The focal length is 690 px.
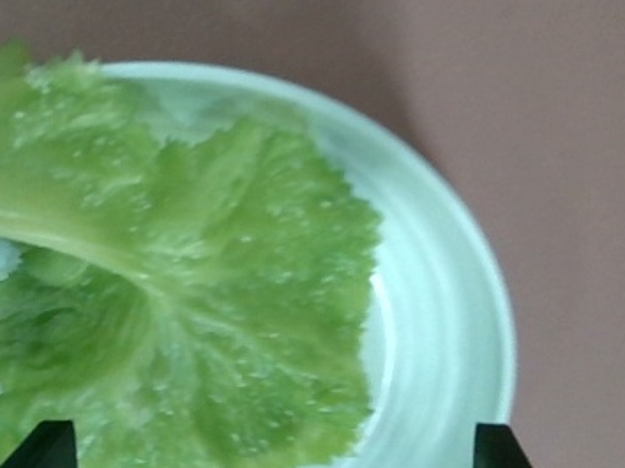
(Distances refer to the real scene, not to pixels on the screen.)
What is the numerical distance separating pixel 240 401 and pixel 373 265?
0.179 ft

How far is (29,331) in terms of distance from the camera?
18.4cm

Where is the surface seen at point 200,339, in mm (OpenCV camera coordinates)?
(-30, 28, 186)

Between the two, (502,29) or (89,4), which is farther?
(502,29)

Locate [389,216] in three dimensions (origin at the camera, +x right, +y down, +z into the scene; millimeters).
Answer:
(21, -5, 189)

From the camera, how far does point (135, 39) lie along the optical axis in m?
0.173

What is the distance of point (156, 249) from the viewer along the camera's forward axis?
167 mm

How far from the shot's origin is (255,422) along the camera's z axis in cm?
20.3

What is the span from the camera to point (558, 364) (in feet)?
0.787

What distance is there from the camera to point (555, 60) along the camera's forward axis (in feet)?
0.645

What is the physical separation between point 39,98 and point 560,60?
0.142m

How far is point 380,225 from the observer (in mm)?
192

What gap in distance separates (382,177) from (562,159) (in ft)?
0.218

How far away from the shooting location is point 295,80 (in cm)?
18.5

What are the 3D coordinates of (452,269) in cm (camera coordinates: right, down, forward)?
(3.9, 1.0, 19.3)

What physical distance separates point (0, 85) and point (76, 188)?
2.7 cm

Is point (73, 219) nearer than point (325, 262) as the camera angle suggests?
Yes

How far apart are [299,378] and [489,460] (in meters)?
0.074

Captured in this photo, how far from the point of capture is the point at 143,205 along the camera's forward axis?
0.162m

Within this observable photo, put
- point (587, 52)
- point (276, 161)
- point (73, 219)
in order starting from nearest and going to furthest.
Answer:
point (73, 219) < point (276, 161) < point (587, 52)

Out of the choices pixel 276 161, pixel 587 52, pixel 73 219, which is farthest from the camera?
pixel 587 52

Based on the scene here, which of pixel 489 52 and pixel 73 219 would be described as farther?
pixel 489 52

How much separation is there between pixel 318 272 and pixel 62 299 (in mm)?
69
